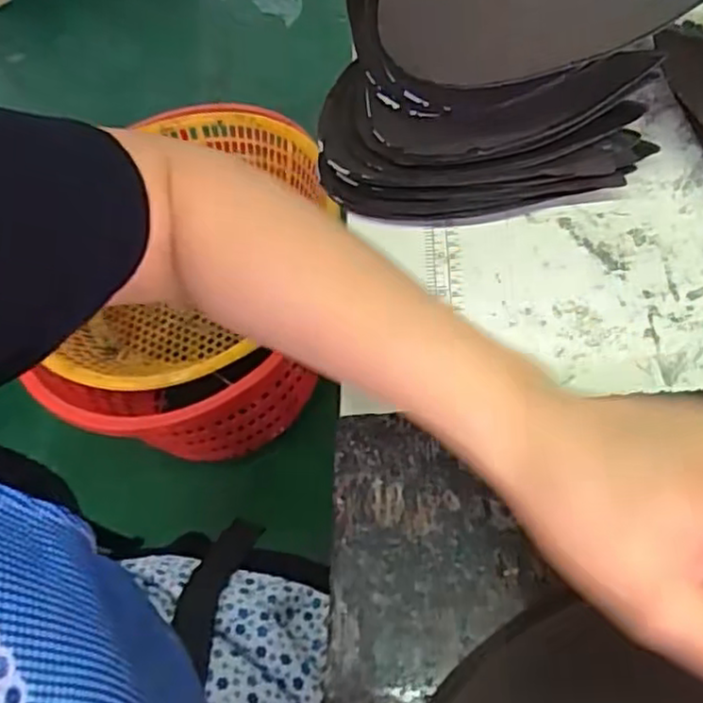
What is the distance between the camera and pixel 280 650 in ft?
1.368

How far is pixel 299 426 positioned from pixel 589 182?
0.886 meters

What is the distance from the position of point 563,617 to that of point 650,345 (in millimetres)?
169

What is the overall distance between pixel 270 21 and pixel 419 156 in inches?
61.02

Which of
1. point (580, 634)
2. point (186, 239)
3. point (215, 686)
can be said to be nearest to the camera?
point (580, 634)

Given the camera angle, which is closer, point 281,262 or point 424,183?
point 281,262

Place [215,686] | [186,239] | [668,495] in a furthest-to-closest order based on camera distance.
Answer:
[215,686], [186,239], [668,495]

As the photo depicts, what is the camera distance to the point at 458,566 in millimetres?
323

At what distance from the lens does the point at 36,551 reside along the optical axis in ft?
0.865

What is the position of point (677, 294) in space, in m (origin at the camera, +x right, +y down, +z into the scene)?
(0.199, -0.035, 0.387)

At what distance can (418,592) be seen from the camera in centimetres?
32.2

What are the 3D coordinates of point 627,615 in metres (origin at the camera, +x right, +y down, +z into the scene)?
(0.088, 0.082, 0.216)

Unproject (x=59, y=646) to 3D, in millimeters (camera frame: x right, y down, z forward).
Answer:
(-101, 103, 274)

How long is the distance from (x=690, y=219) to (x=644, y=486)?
0.269 metres

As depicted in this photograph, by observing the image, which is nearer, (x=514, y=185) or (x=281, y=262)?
(x=281, y=262)

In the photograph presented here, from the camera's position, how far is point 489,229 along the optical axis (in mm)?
433

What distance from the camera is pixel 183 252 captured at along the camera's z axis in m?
0.312

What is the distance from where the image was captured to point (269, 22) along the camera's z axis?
1743mm

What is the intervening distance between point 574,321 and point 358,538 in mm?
175

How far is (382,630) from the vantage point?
12.51 inches

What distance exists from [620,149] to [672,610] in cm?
31.0

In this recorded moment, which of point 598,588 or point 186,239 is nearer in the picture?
point 598,588

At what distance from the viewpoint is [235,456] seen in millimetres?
1225
